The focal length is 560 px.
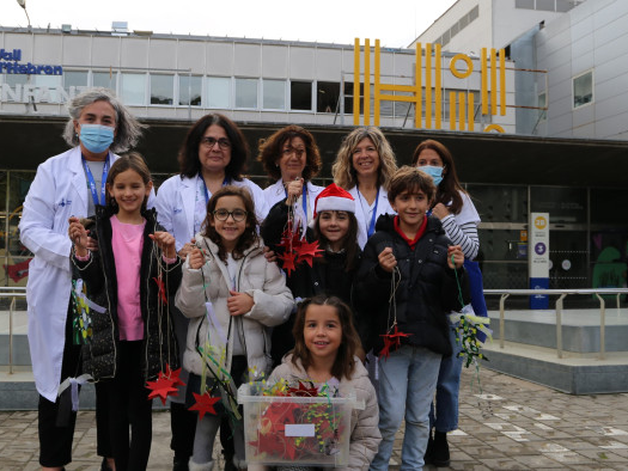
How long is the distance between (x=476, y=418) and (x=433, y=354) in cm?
222

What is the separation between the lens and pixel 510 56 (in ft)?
91.5

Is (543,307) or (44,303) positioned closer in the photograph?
(44,303)

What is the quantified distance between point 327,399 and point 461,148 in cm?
1242

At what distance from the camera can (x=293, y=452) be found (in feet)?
8.72

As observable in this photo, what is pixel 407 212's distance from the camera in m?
3.33

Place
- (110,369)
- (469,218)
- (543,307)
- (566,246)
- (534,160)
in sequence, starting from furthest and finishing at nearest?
(566,246) → (534,160) → (543,307) → (469,218) → (110,369)

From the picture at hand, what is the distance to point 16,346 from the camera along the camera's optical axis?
537cm

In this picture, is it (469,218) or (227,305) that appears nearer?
(227,305)

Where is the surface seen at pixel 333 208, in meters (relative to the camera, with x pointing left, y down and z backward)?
(-0.11, -0.15, -3.22)

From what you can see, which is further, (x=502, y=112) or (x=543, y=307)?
(x=502, y=112)

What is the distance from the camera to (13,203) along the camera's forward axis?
50.6ft

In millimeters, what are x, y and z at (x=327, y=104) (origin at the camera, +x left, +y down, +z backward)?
(-465, -4768, -20614)

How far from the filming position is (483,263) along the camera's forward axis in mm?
17486

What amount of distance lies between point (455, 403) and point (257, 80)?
17.9 meters

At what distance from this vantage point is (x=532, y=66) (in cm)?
2762

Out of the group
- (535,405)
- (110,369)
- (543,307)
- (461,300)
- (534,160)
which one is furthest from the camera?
(534,160)

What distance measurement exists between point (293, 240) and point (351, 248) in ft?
1.17

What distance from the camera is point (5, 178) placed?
15.3m

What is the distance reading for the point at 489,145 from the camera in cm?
1409

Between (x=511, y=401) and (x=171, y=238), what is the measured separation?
4487mm

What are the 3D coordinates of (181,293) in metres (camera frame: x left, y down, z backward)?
(0.69, 0.30, -2.91)

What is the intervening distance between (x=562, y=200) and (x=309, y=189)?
16.8 metres
